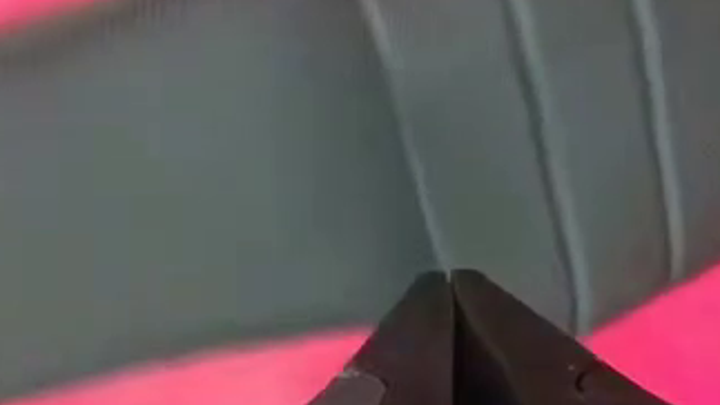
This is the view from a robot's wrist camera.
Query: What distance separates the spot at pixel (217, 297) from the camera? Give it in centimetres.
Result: I'd estimate 16.7 centimetres.
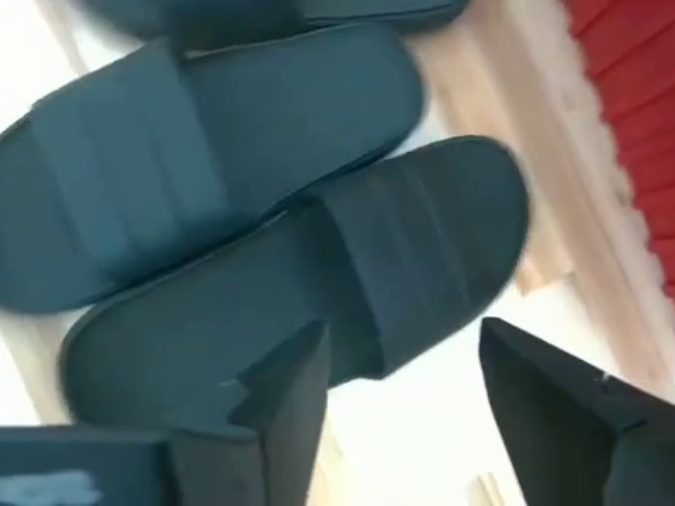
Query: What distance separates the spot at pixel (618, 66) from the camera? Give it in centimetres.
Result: I'd estimate 28.9 centimetres.
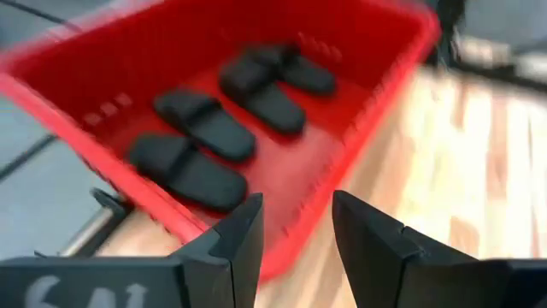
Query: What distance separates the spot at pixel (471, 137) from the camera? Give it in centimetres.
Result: I'd estimate 60.7 centimetres.
